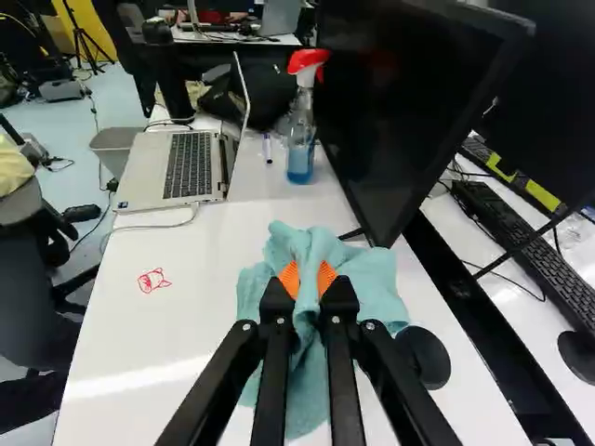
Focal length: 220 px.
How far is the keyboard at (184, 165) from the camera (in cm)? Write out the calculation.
Physical size ≈ 10.4 cm
Edge pixels: (167, 165), (210, 165)
Apparent size = 210 − 167 = 43 px
Distance = focal length × physical size ÷ apparent size = 220 × 10.4 ÷ 43 = 53.2 cm
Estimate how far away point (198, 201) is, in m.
0.493
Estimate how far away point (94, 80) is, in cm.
262.6
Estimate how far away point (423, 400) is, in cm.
8.7
